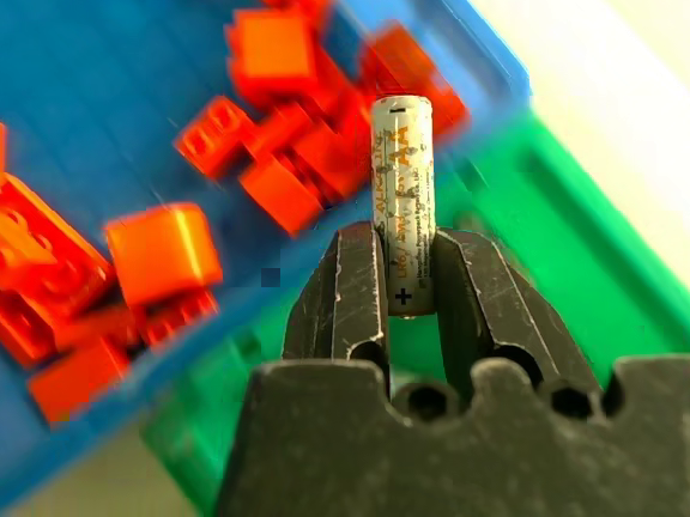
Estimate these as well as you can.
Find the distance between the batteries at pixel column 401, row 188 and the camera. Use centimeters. 10.4 centimeters
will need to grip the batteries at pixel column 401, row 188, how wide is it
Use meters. 0.014 meters
